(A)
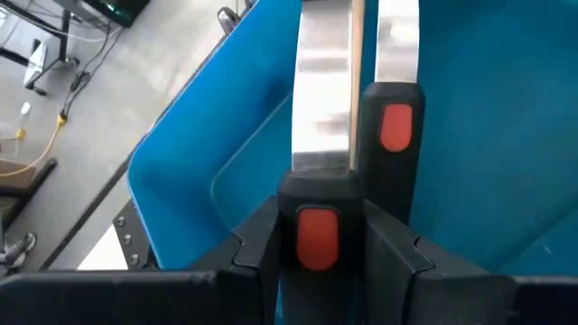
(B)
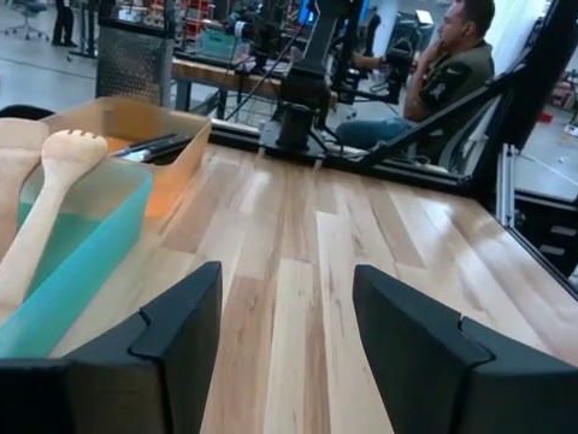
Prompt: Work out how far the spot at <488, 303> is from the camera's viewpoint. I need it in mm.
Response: Around 414 millimetres.

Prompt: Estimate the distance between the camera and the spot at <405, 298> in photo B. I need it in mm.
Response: About 84 millimetres.

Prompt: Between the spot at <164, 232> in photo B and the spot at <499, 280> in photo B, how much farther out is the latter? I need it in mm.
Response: Roughly 68 millimetres.

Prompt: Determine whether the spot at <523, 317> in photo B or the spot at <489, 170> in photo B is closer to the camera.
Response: That would be the spot at <523, 317> in photo B.

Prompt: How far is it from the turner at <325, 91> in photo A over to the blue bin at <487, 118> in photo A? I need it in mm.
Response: That's roughly 114 millimetres.

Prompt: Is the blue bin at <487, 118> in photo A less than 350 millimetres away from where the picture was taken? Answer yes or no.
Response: Yes.

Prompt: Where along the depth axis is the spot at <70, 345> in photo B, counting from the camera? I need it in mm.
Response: Depth: 248 millimetres.

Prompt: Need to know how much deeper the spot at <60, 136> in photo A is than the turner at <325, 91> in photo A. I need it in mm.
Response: 2113 millimetres farther.

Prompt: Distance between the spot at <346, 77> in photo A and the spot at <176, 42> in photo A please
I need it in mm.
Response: approx 1954 millimetres

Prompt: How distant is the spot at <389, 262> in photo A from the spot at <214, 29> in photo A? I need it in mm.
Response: About 1787 millimetres, straight-line.

